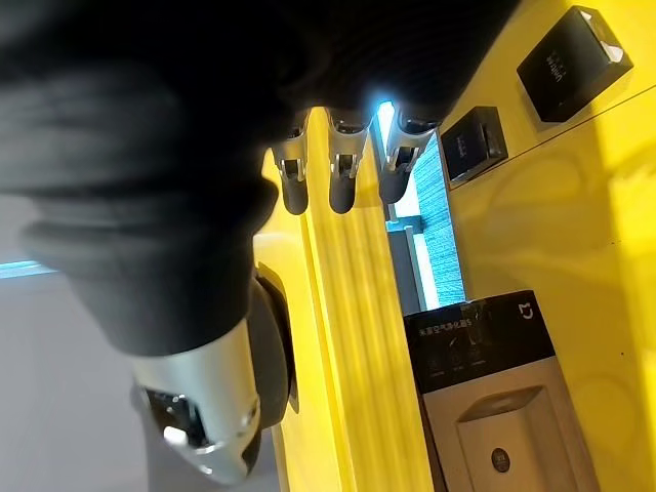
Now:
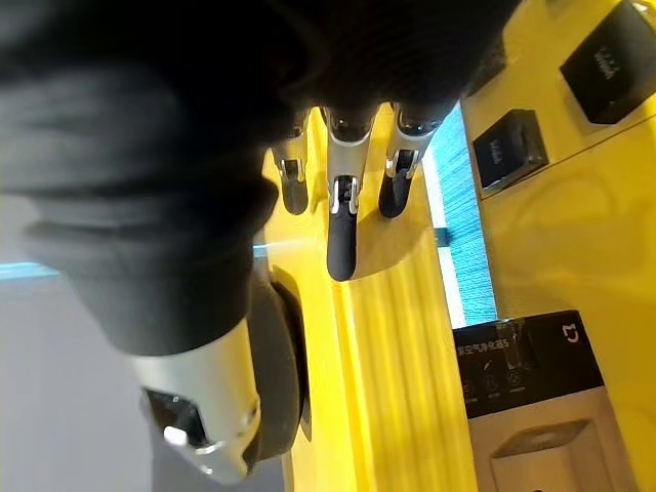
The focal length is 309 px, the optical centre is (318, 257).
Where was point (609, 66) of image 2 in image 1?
[559, 69]
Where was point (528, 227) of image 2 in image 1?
[490, 215]
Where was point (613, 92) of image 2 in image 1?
[562, 94]
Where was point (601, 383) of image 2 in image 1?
[552, 354]
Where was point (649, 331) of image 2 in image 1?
[592, 307]
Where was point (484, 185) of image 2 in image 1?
[451, 176]
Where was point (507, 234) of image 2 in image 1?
[473, 222]
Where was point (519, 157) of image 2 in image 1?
[482, 151]
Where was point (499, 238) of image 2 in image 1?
[466, 225]
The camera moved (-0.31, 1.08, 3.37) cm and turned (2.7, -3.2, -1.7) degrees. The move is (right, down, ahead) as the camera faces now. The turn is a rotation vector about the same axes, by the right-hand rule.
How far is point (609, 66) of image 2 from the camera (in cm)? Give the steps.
Same point in image 1: (559, 69)
Lens distortion: too large to triangulate
Depth by eye: about 35.8 cm
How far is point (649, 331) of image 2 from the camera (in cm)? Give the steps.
Same point in image 1: (592, 307)
Lens distortion: too large to triangulate
Depth by eye: about 37.9 cm
